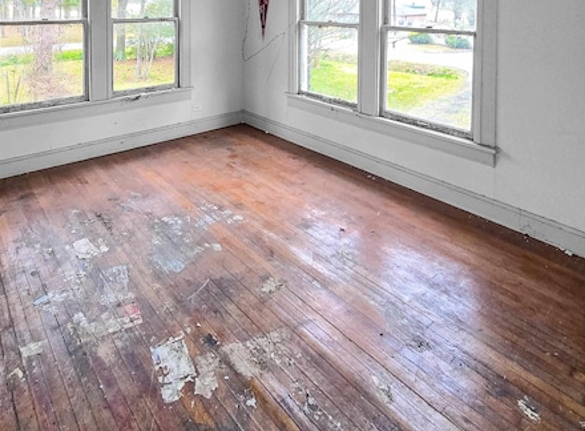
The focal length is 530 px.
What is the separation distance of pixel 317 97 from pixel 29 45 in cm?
302

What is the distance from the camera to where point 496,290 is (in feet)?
10.8

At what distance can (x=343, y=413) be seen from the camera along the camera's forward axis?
2230mm

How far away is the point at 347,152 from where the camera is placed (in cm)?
563

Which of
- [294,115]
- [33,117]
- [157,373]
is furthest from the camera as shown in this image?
[294,115]

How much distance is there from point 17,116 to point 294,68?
9.86 feet

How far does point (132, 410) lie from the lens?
2167 mm

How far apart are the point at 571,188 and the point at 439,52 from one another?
1.55m

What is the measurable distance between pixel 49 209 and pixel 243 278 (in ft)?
6.45

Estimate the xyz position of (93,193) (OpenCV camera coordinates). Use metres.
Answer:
(-1.77, -0.20, 4.62)

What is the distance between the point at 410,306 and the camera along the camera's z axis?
3.09m

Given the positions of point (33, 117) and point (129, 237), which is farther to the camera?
point (33, 117)

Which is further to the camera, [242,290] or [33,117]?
[33,117]

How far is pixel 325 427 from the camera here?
2145 mm

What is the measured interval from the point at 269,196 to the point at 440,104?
1.65m

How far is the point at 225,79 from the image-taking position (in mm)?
6742

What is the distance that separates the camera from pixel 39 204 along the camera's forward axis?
432cm

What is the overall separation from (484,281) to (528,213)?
93 centimetres

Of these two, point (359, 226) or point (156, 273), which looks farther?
point (359, 226)

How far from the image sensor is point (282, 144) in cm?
629

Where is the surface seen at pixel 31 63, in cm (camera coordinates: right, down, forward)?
(-251, -146, 489)

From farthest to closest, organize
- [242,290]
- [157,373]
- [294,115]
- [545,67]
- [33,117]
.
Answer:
1. [294,115]
2. [33,117]
3. [545,67]
4. [242,290]
5. [157,373]

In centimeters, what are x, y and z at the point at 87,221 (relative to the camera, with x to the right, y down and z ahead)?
(-160, 5, 403)
